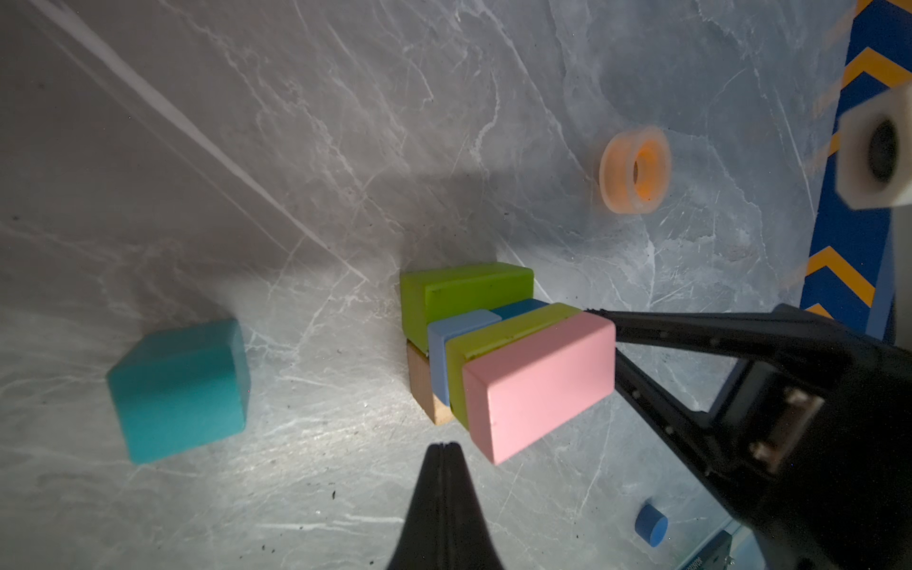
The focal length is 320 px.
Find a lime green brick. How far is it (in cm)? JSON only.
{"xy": [441, 293], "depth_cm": 13.6}
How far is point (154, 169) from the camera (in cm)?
11.0
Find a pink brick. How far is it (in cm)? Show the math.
Pixel: (533, 383)
Opposite edges: (523, 338), (561, 424)
Apparent size = √((561 - 523)² + (424 - 338)²) = 94 px
Real size ≈ 3.2 cm
Distance = focal length · real size / apparent size = 320 · 3.2 / 94 = 10.9 cm
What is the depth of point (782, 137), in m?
0.338
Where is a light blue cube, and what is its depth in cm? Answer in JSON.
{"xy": [444, 329], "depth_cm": 12.8}
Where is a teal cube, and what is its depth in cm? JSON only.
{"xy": [178, 383], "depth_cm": 9.8}
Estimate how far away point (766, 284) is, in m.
0.383
